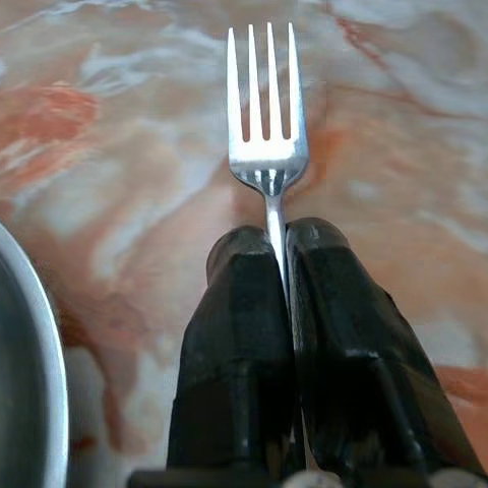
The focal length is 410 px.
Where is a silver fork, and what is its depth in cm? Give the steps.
Location: (267, 165)
Endpoints: (230, 165), (308, 158)
Span in pixels = sqrt((308 - 230)**2 + (165 - 158)**2) = 78 px
Actual span ~ 2.4 cm
Distance = focal length * actual span / span in pixels = 410 * 2.4 / 78 = 12.6 cm
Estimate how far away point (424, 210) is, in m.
0.164
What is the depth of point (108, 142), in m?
0.184
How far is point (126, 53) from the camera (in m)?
0.223
